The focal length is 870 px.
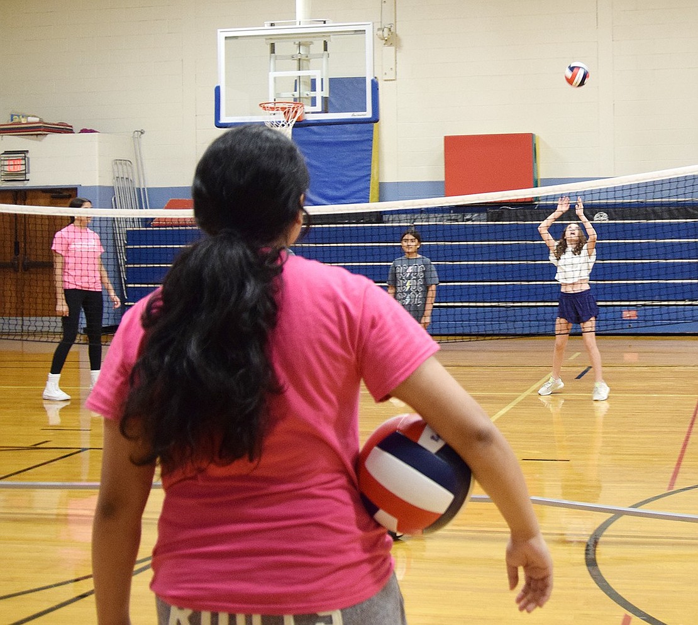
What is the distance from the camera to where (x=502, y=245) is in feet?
40.2

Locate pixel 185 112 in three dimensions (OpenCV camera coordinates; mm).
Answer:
(-2643, -3232, 14047)

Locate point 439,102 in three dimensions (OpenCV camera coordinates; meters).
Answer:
(1.38, -3.21, 13.32)

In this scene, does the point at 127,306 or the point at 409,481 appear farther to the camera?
the point at 127,306

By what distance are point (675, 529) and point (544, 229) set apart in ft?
13.0

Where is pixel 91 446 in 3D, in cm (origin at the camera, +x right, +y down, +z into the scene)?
(-172, 89, 581)

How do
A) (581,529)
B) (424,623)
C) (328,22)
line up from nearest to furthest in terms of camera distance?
(424,623) → (581,529) → (328,22)

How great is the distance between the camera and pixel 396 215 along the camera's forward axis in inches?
514

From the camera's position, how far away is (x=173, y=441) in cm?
119

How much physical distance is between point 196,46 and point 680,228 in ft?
26.0

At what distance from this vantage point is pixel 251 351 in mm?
1174

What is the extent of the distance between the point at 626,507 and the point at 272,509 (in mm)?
3231

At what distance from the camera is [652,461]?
5082 millimetres

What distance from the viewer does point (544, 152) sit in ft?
42.6

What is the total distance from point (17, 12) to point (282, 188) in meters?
15.1

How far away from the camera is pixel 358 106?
454 inches

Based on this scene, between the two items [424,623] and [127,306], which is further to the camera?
[127,306]

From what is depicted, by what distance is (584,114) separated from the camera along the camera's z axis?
42.2 feet

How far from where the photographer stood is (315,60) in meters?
11.4

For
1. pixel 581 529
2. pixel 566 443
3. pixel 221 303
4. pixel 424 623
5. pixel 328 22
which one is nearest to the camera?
pixel 221 303

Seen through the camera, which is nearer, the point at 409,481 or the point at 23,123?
the point at 409,481

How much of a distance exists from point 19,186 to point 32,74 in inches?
83.4

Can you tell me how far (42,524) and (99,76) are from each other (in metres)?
11.6
